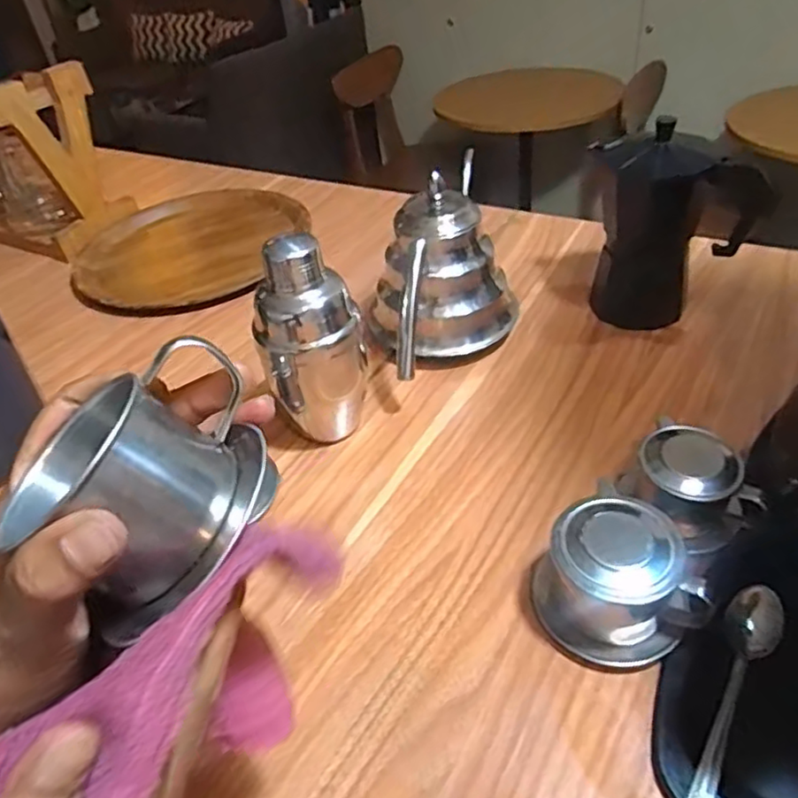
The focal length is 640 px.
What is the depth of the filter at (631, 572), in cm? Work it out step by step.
Opposite edges: (530, 598), (710, 599)
Physical span ≈ 10.9 cm
Span in the image = √((710 − 530)² + (599 − 598)²) = 180 px
Distance = focal length × physical span / span in the image = 640 × 10.9 / 180 = 38.8 cm
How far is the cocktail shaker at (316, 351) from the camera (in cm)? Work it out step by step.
Opposite edges: (278, 236), (343, 440)
Physical span ≈ 16.6 cm
Span in the image = √((343 − 278)² + (440 − 236)²) = 214 px
Distance = focal length × physical span / span in the image = 640 × 16.6 / 214 = 49.6 cm
